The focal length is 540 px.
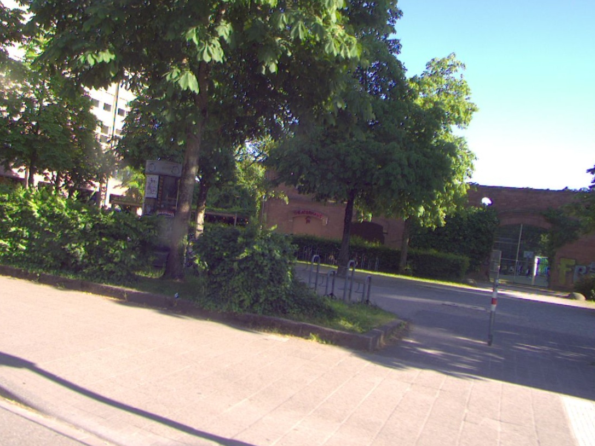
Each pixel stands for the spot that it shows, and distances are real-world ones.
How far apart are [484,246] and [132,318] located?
3367cm

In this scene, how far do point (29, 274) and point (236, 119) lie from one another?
6333 mm

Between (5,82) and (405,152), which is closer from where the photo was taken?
(405,152)

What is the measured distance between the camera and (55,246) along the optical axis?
9739 millimetres

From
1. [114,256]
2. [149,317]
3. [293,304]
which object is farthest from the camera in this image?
[114,256]

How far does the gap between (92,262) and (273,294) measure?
3.51m

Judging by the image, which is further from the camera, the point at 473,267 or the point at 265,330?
the point at 473,267

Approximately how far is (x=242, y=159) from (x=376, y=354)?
89.5 feet

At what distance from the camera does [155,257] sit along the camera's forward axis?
12.2 m

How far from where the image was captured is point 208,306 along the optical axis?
821cm

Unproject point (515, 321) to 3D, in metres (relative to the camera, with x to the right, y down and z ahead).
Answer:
(4.80, 2.12, 12.59)

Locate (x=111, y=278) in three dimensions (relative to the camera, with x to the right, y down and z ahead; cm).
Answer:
(-330, 95, 926)

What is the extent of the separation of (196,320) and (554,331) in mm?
7631

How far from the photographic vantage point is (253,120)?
45.9 feet

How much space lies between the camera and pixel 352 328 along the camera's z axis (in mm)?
8486

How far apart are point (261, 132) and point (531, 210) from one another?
92.2 feet

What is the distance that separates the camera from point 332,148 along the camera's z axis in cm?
1979

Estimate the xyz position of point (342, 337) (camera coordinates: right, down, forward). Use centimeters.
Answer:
(61, 151, 750)

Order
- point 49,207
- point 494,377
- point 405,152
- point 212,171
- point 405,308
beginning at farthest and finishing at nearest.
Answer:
point 212,171 > point 405,152 > point 405,308 > point 49,207 > point 494,377

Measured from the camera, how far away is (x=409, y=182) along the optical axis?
734 inches

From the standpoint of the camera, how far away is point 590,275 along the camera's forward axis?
35985 millimetres

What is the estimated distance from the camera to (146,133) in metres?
24.5

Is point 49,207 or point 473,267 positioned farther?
point 473,267
